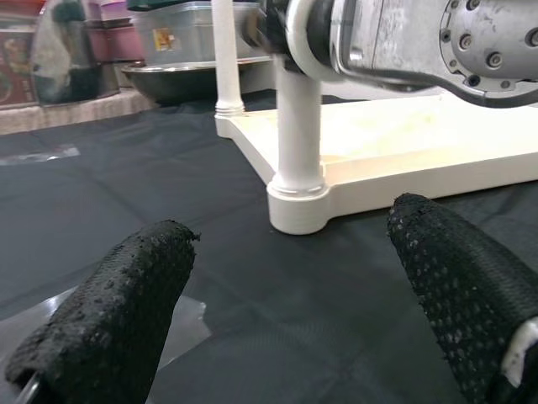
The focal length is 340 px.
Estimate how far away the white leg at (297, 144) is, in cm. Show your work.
True size: about 11.2 cm
Endpoints: (297, 74), (297, 233)
Size in pixels = 233 - 74 = 159 px
Depth = focal length * true size / size in pixels = 340 * 11.2 / 159 = 23.9 cm
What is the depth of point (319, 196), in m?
0.249
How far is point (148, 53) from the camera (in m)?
0.875
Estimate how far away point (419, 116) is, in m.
0.499
